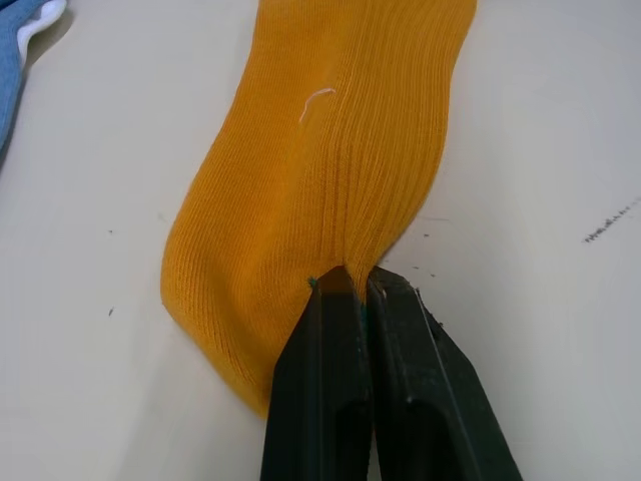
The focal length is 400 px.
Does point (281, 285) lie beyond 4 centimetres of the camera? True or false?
true
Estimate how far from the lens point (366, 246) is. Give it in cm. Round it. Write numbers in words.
ten centimetres
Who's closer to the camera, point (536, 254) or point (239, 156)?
point (536, 254)
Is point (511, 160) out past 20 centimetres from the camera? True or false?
false
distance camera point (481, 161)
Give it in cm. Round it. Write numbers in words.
eleven centimetres
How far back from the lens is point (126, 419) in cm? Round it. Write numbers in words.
ten centimetres
